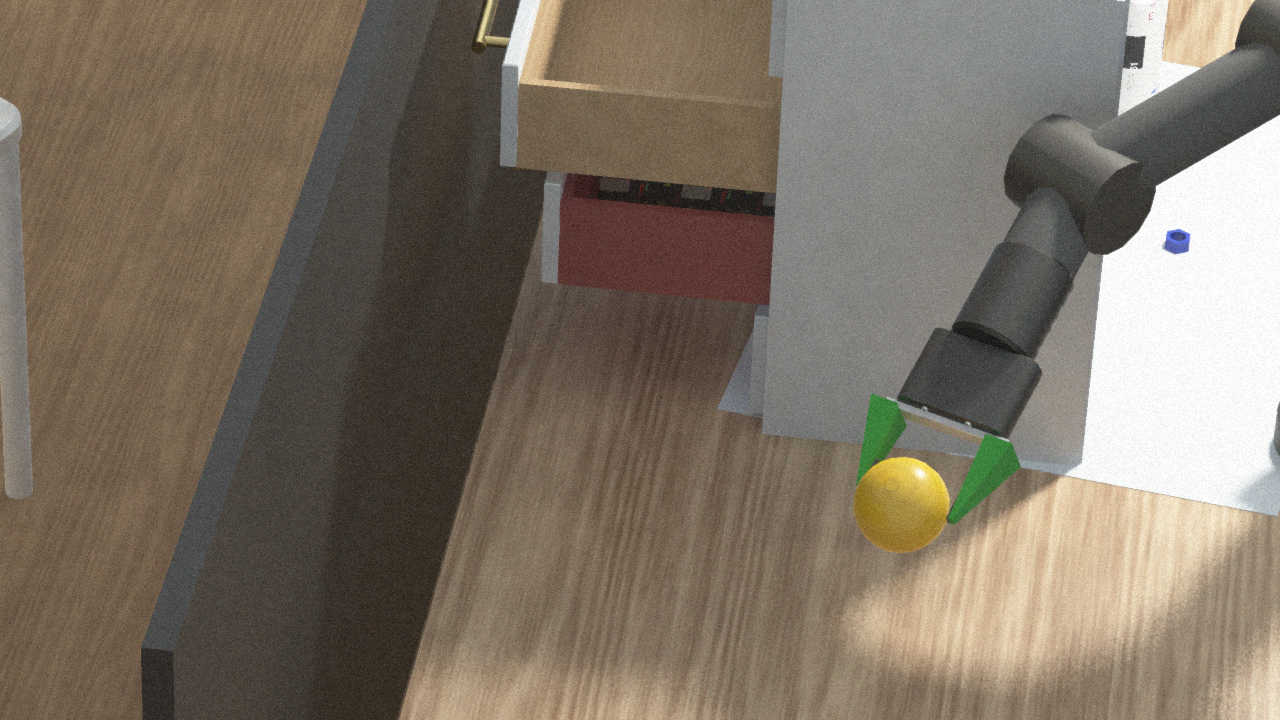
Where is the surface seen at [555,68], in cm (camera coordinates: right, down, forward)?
(-6.4, -22.0, 403.0)

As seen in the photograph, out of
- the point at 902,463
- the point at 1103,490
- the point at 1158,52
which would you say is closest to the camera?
the point at 902,463

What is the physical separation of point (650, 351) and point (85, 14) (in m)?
2.251

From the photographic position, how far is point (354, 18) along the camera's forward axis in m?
6.234

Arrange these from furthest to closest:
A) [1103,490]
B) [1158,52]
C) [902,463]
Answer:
1. [1158,52]
2. [1103,490]
3. [902,463]

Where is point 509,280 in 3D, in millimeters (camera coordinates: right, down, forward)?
(-114, -69, 4675)

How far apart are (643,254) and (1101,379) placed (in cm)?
38.7

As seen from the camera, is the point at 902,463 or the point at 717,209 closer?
the point at 902,463

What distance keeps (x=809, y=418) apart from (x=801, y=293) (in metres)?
0.114

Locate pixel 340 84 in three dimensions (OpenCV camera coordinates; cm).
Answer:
(-20.9, -19.3, 374.0)

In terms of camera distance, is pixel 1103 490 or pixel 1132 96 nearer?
pixel 1103 490

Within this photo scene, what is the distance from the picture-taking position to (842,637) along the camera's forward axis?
3829 millimetres

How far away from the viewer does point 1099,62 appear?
12.444ft

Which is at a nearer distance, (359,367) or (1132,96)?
(359,367)

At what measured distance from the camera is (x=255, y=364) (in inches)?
136.56

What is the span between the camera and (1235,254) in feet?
13.892

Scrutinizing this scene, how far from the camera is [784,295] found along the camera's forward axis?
3.944m

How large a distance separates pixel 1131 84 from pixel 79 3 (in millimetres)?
2187

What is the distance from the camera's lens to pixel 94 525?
544.2cm

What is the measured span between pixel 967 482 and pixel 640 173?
40.6cm

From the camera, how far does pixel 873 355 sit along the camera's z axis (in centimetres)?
396.6

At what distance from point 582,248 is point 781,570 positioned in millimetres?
286

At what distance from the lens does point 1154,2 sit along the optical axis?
4.290 metres
